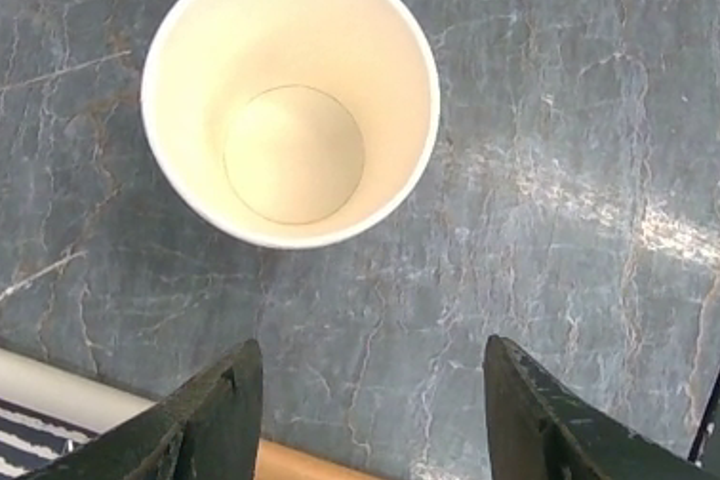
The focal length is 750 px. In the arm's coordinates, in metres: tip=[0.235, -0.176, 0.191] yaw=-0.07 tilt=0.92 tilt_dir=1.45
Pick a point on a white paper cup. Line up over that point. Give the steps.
White paper cup: pixel (290, 77)
Spot straight below the gripper: (349, 321)
Error right in the image ≈ -0.025 m
Error up in the image ≈ 0.103 m
Image right, in the arm's axes = (cos(yaw), sin(yaw)) = (cos(-0.07), sin(-0.07)) = (0.998, -0.070)
Image up, in the arm's axes = (-sin(yaw), cos(yaw)) = (0.070, 0.998)
Move = error right · image right + error up · image up = -0.025 · (0.998, -0.070) + 0.103 · (0.070, 0.998) = (-0.018, 0.105) m
New position = tip + move = (0.235, -0.176) + (-0.018, 0.105) = (0.217, -0.071) m
Distance to move = √((-0.018)² + 0.105²) = 0.107 m
Lined up to begin with (within 0.02 m)? 0.107 ≥ 0.02, so no
